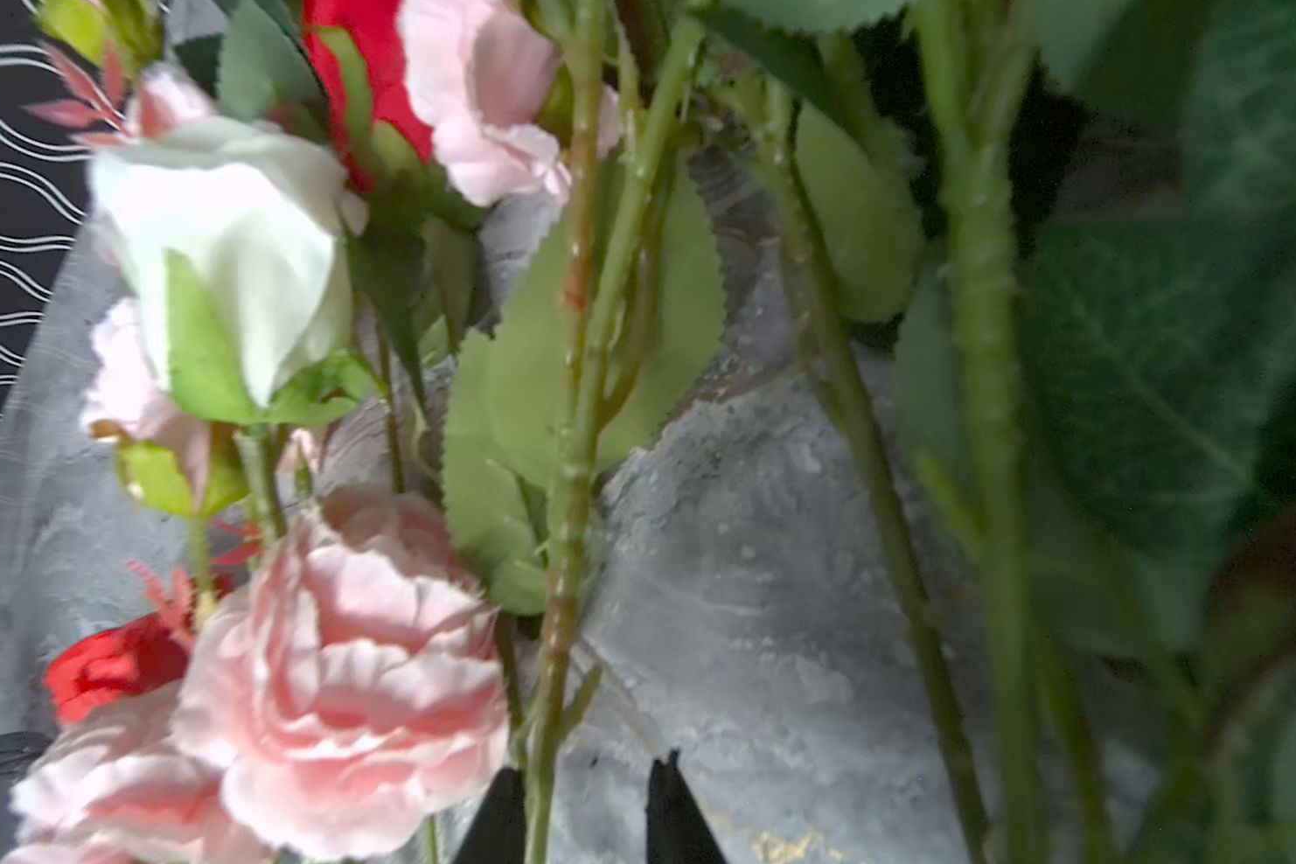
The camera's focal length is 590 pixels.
For a 2.6 cm opening, is the pink bloom located at (344, 686) narrow enough? True or false?
False
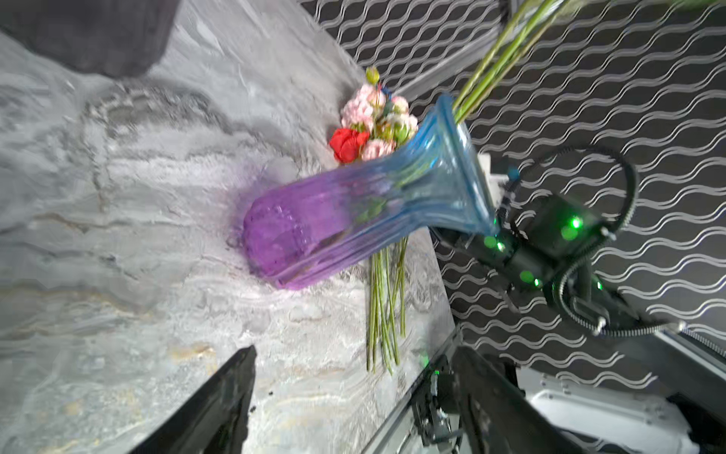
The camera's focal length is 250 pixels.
For a 10 cm opening, is the red rose narrow enough? True or false?
True
